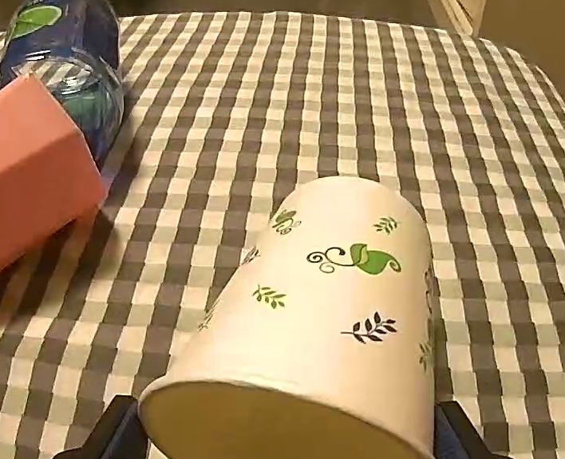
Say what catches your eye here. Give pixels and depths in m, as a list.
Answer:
- white leaf-print cup (328, 349): 0.090 m

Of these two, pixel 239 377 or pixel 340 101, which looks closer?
pixel 239 377

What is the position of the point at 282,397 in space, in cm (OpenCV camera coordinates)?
(0.0, 2.9, 8.2)

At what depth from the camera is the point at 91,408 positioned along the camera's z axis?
146mm

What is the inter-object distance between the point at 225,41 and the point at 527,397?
11.38 inches

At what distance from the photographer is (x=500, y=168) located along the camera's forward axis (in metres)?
0.238

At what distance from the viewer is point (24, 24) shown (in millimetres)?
213

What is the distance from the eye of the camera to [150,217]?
0.208 m

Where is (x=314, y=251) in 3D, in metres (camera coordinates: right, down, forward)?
(0.008, 0.005, 0.117)

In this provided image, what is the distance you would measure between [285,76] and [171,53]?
8.5 cm

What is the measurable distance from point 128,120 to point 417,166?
15.7 centimetres

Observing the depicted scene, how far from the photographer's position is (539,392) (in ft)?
0.496

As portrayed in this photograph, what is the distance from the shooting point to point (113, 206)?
0.699 ft

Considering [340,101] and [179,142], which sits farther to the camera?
[340,101]

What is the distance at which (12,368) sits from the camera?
15.3cm

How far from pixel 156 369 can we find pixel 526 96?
28.3cm

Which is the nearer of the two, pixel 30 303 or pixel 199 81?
pixel 30 303

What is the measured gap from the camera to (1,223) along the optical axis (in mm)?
163
